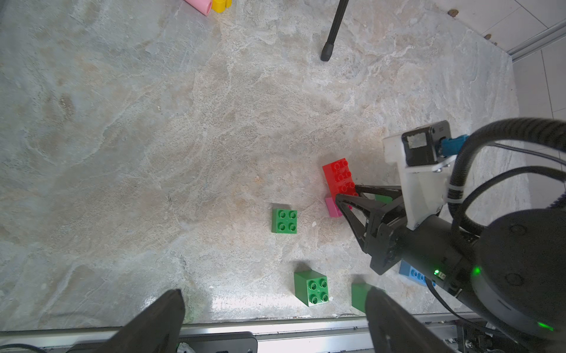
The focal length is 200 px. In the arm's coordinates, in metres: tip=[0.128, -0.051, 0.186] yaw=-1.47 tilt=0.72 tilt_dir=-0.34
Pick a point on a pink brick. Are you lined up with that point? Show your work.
Pink brick: pixel (331, 208)
Where the gripper would land if it went straight down: (226, 249)
Gap right in the image ~ 0.158 m
Gap up in the image ~ 0.053 m
Image right, in the arm's axes = (cos(yaw), sin(yaw)) = (cos(-1.47), sin(-1.47)) = (0.101, -0.995)
Image up, in the arm's axes = (-sin(yaw), cos(yaw)) = (0.995, 0.101)
Move = gap right * image right + gap up * image up = 0.158 * (0.101, -0.995) + 0.053 * (0.995, 0.101) = (0.069, -0.152) m
Target = tip + move = (0.128, -0.051) + (0.069, -0.152) = (0.197, -0.203) m
Length of the move = sqrt(0.069**2 + (-0.152)**2) = 0.167 m
Lined up (within 0.02 m)? 0.167 >= 0.02, so no
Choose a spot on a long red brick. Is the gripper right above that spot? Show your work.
Long red brick: pixel (338, 174)
Where the gripper would land if it went straight down: (226, 249)
Gap right in the image ~ 0.162 m
Gap up in the image ~ 0.101 m
Image right, in the arm's axes = (cos(yaw), sin(yaw)) = (cos(-1.47), sin(-1.47)) = (0.101, -0.995)
Image up, in the arm's axes = (-sin(yaw), cos(yaw)) = (0.995, 0.101)
Move = gap right * image right + gap up * image up = 0.162 * (0.101, -0.995) + 0.101 * (0.995, 0.101) = (0.117, -0.151) m
Target = tip + move = (0.128, -0.051) + (0.117, -0.151) = (0.245, -0.202) m
Length of the move = sqrt(0.117**2 + (-0.151)**2) = 0.191 m
Lined up (within 0.02 m)? 0.191 >= 0.02, so no
